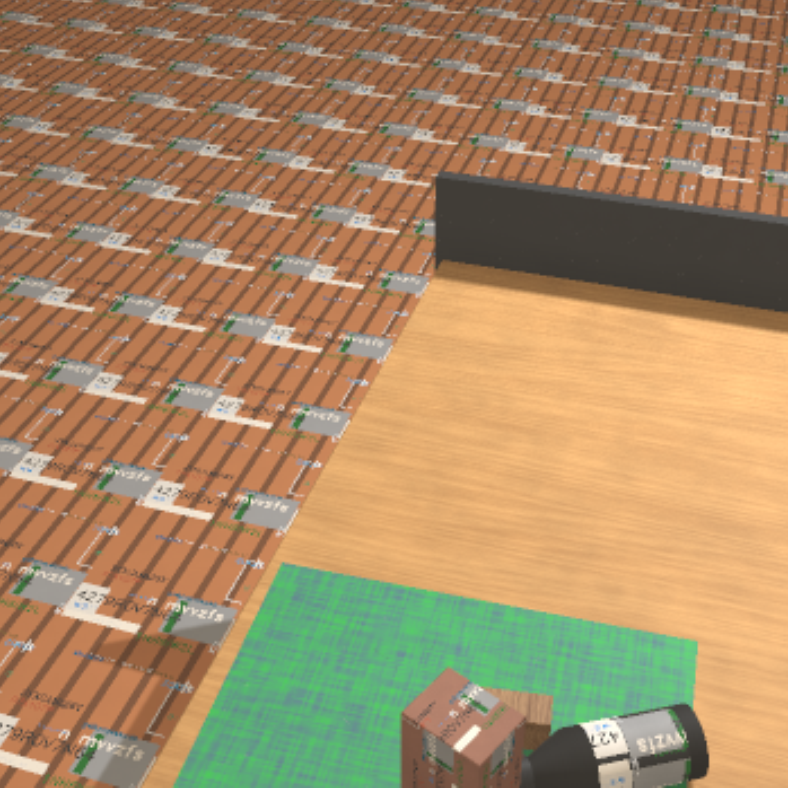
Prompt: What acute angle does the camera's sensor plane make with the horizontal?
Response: Approx. 53°.

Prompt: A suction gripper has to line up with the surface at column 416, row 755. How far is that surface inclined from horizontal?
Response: Approx. 90°.

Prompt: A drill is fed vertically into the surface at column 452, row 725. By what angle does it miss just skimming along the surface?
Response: Approx. 90°.

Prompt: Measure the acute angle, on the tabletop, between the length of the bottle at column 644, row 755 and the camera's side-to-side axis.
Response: Approx. 13°.

